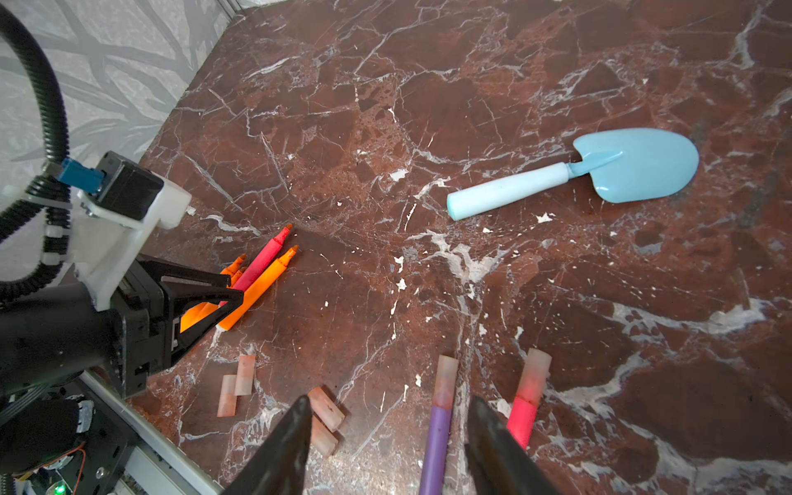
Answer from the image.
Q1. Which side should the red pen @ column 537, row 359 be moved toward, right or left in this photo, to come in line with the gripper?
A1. left

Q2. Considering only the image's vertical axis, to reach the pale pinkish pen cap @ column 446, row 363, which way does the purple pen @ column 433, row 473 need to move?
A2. up

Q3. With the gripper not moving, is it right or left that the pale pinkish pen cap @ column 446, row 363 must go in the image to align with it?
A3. left

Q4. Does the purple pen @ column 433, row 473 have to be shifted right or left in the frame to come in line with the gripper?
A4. left

